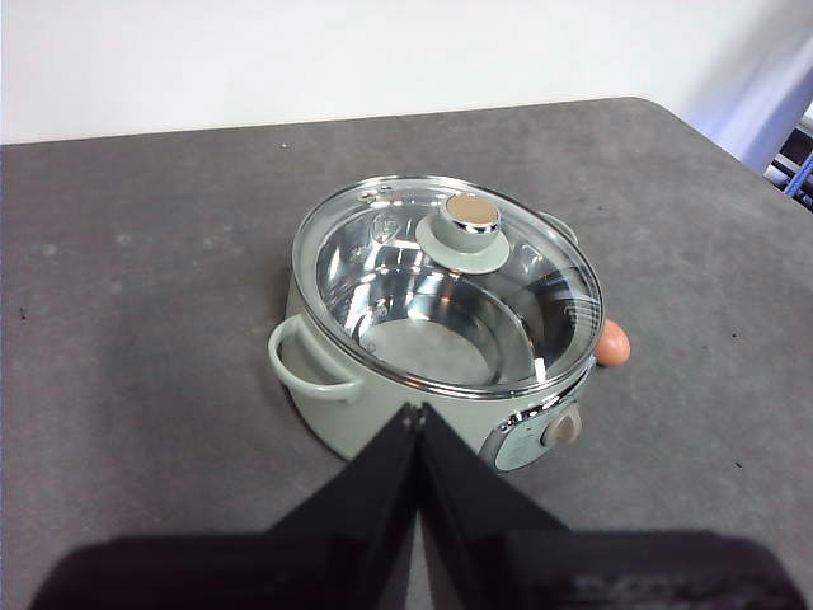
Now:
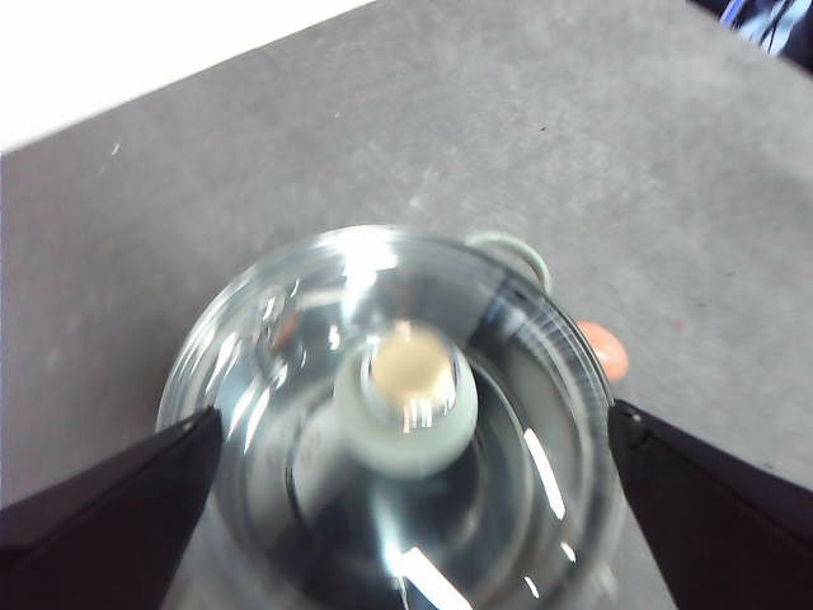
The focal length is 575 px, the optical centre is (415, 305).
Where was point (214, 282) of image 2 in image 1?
hidden
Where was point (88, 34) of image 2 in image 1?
[293, 68]
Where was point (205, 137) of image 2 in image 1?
[346, 154]
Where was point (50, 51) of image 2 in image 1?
[266, 70]
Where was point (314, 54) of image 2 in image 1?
[437, 127]
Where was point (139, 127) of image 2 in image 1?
[303, 138]
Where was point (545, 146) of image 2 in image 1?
[598, 219]
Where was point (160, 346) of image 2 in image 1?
[280, 258]
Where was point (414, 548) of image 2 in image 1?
hidden
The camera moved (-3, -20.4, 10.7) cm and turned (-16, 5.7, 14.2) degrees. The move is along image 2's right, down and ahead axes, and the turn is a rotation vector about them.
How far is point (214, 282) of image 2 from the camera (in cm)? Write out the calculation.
Same point in image 1: hidden, so can't triangulate
Depth by eye: about 49.1 cm
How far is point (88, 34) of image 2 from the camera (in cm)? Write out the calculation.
Same point in image 1: (293, 68)
Lens distortion: small
Without the rotation = (293, 68) rotated by (16, -5.7, -14.2) degrees = (116, -106)
Shift in y = -106 - 34 = -140 px
Pixels from centre = -106 - 305 = -411 px
Depth = (focal length * move down - pixels from centre * move ahead) / shift = (575 * (-20.4) - (-411) * 10.7) / (-140) = (-11730 - (-4397.7)) / (-140) = -7332.3 / (-140) = 52.4 cm
